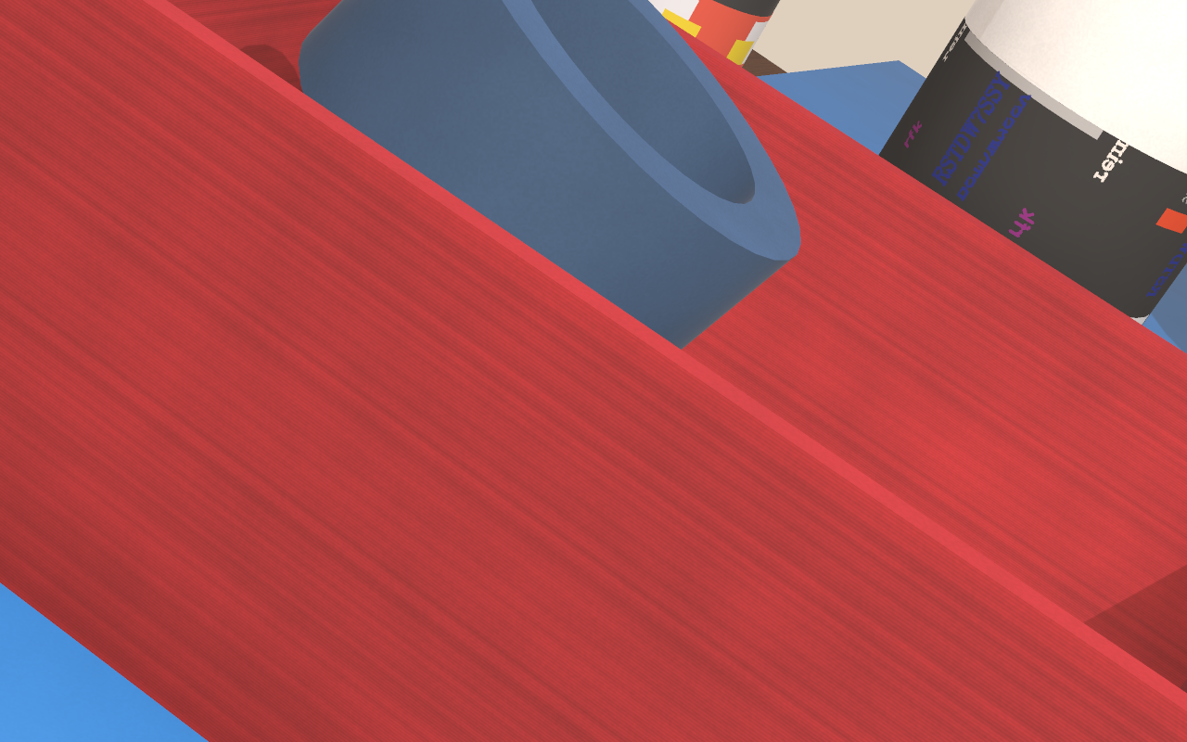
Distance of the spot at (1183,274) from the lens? about 1128 mm
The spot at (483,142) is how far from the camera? about 361 mm
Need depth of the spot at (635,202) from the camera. about 362 mm
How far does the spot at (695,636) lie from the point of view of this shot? about 321 mm
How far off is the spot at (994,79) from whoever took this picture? about 491 mm
